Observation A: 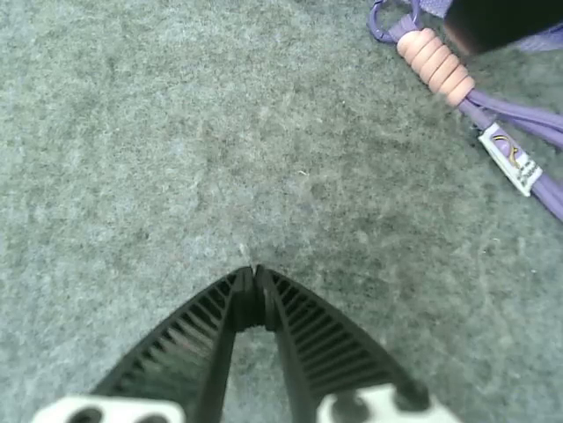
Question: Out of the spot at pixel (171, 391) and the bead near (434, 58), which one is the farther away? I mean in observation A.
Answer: The bead near (434, 58).

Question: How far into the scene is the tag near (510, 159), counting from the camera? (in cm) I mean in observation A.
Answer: 16.9 centimeters.

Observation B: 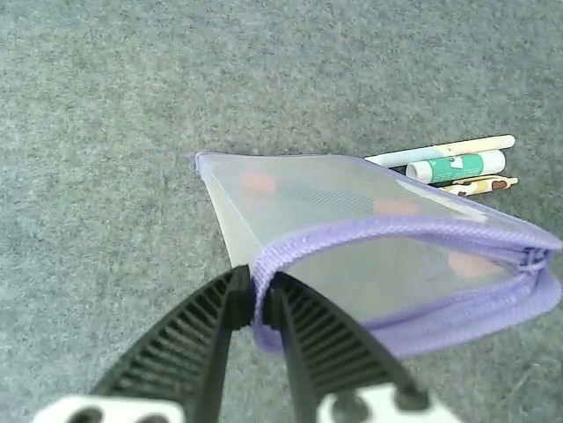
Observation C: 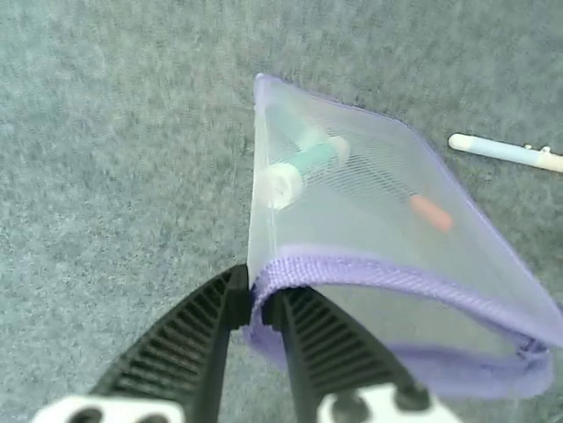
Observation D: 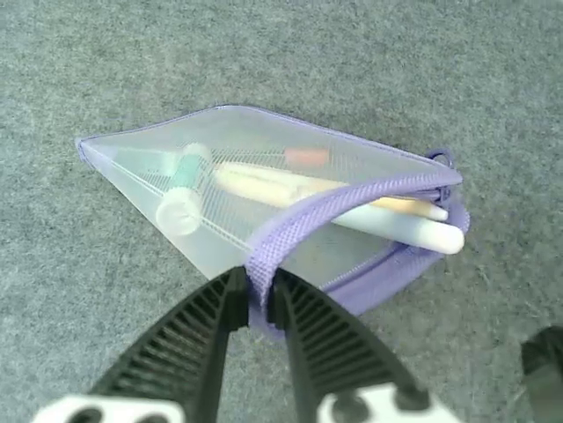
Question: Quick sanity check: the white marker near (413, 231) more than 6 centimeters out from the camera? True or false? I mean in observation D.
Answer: True.

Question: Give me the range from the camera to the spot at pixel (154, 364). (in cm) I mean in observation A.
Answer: 8.6 centimeters.

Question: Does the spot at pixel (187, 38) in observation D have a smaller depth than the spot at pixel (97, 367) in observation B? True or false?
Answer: False.

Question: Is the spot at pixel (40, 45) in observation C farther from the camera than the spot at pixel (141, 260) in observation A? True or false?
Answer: True.

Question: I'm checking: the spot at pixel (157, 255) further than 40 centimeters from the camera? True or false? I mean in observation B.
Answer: False.

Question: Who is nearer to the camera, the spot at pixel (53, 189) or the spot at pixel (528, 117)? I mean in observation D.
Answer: The spot at pixel (53, 189).

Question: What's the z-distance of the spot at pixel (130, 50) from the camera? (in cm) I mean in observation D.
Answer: 31.5 centimeters.

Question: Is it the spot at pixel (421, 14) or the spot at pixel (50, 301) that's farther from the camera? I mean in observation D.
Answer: The spot at pixel (421, 14).

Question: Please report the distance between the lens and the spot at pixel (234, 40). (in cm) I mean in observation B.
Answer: 33.8 centimeters.

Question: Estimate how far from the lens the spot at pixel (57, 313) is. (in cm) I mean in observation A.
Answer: 15.0 centimeters.

